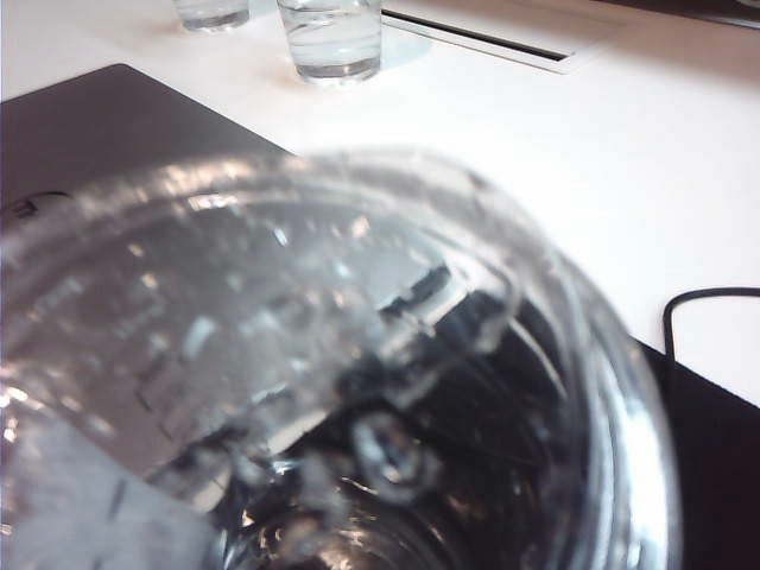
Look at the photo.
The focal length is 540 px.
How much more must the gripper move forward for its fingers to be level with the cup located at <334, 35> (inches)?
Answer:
13.2 in
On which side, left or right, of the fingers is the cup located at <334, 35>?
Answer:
left
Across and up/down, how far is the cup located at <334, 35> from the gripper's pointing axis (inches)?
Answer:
left: 1.3 in, then up: 1.3 in
